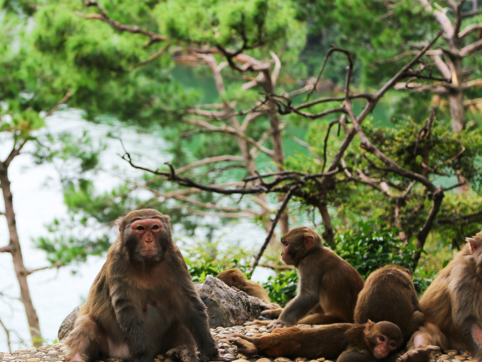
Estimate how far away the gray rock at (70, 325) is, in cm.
612.1
